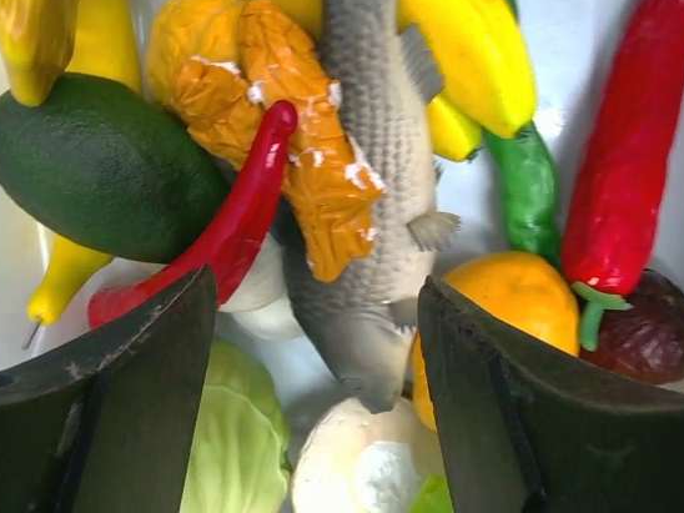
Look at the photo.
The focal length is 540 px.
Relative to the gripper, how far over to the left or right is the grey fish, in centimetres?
1.6cm right
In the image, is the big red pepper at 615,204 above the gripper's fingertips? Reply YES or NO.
YES
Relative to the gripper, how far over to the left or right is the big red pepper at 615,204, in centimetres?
10.8cm right
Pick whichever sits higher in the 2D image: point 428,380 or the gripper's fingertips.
the gripper's fingertips
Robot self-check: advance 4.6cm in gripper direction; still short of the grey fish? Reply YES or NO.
NO
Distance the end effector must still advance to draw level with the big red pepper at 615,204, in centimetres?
4.7cm
